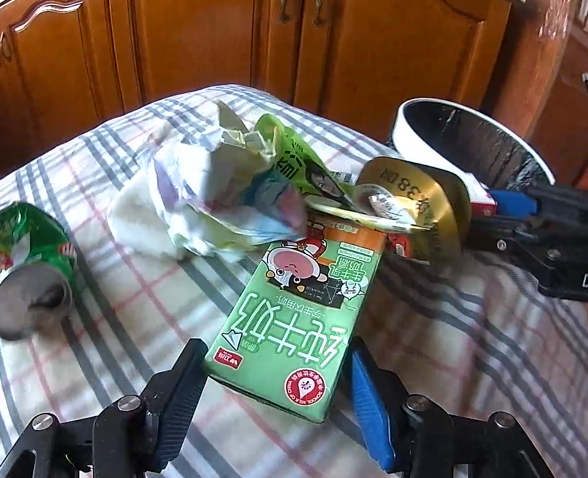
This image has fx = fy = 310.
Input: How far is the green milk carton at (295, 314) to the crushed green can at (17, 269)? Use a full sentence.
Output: The direct distance between the green milk carton at (295, 314) and the crushed green can at (17, 269) works out to 0.126 m.
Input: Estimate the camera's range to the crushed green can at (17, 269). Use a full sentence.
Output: The distance between the lens and the crushed green can at (17, 269) is 0.099 m.
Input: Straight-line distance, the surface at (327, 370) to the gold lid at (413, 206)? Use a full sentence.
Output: Between the surface at (327, 370) and the gold lid at (413, 206), the distance is 0.080 m.
